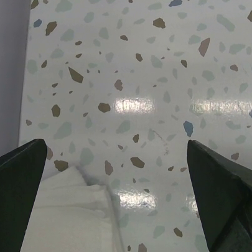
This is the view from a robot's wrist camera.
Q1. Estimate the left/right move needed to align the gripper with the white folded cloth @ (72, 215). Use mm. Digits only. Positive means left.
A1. 66

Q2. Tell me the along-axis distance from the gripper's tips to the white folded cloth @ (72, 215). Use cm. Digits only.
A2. 2.3

